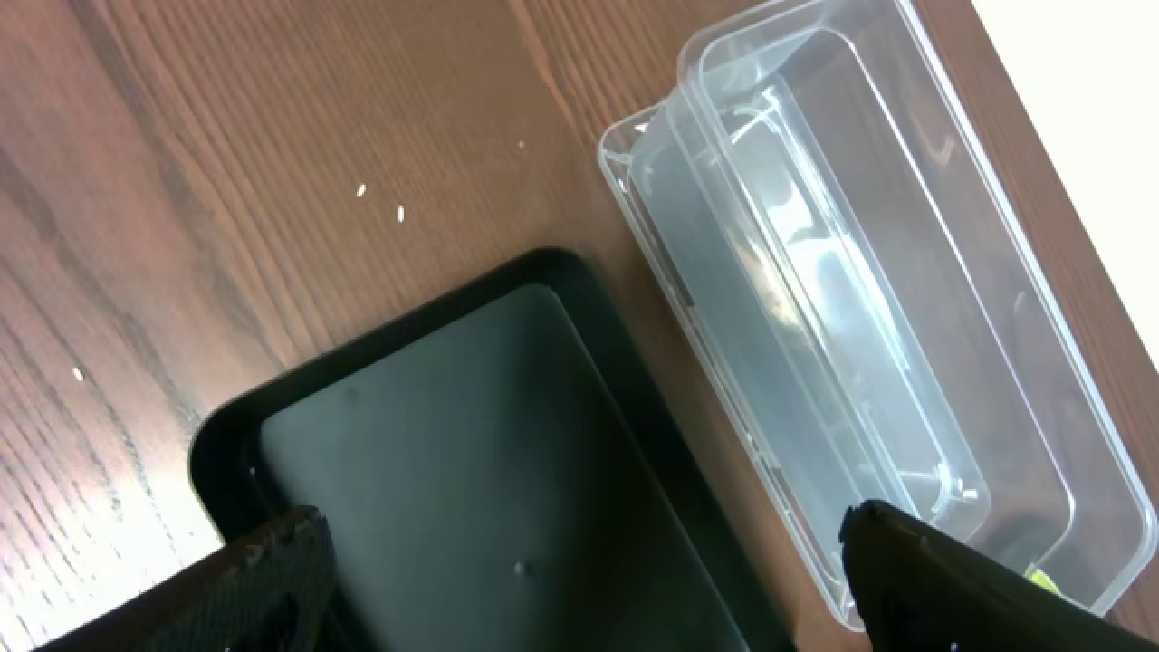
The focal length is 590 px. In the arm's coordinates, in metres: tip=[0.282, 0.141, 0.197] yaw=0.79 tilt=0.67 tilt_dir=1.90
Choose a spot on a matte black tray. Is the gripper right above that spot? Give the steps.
Matte black tray: pixel (473, 435)
Going straight down, the gripper lands at: (443, 448)
Gap right in the image ≈ 0.014 m
Gap up in the image ≈ 0.006 m
Image right, in the arm's axes = (cos(yaw), sin(yaw)) = (cos(0.79), sin(0.79)) = (0.704, 0.710)
Image up, in the arm's axes = (-sin(yaw), cos(yaw)) = (-0.710, 0.704)
Move = gap right × image right + gap up × image up = 0.014 × (0.704, 0.710) + 0.006 × (-0.710, 0.704) = (0.006, 0.014) m
Target = tip + move = (0.282, 0.141) + (0.006, 0.014) = (0.288, 0.155) m
Length of the move = √(0.006² + 0.014²) = 0.015 m
Lined up (within 0.02 m)? 0.015 < 0.02, so yes
